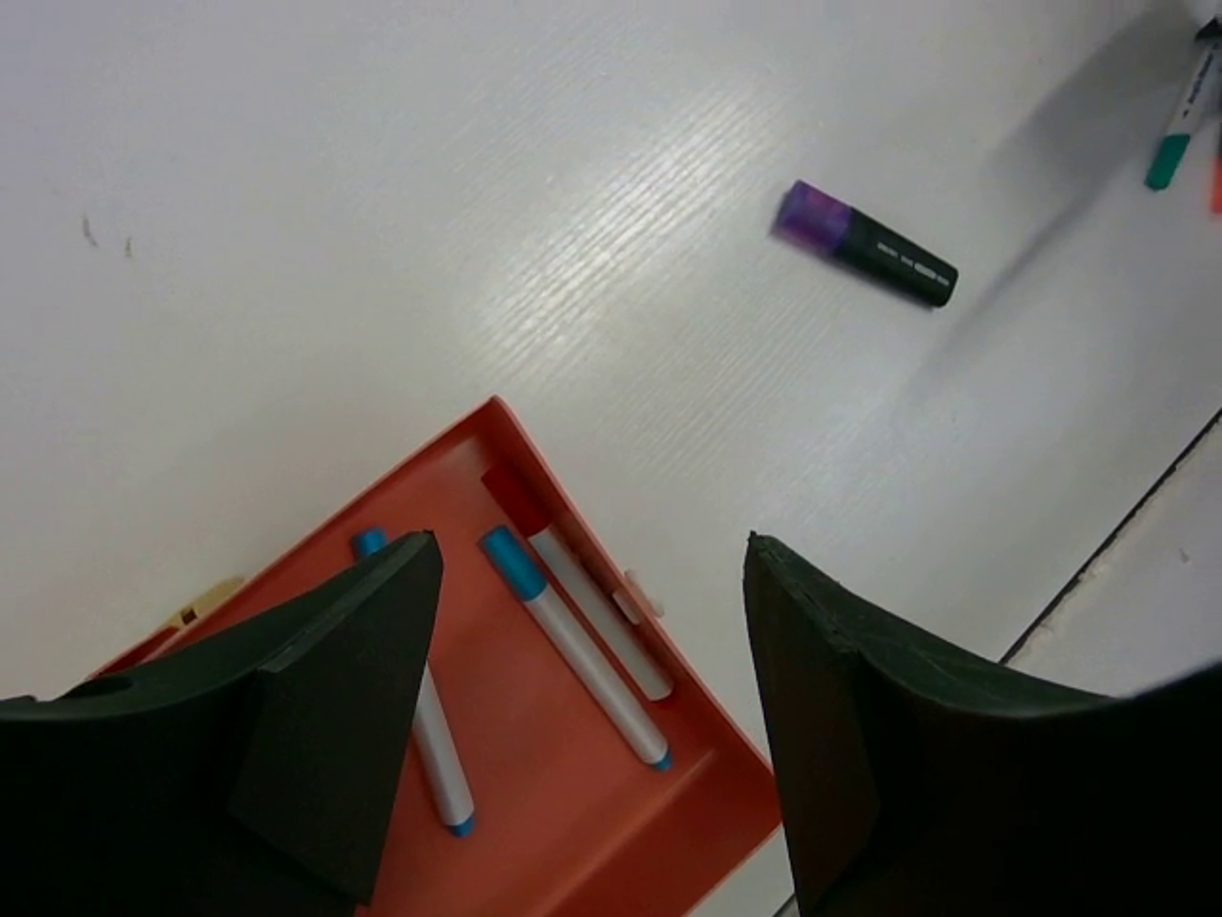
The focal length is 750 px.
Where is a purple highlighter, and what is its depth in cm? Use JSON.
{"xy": [816, 220], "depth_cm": 37.8}
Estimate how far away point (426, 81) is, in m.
0.346
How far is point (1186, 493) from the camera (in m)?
0.450
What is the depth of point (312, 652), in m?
0.089
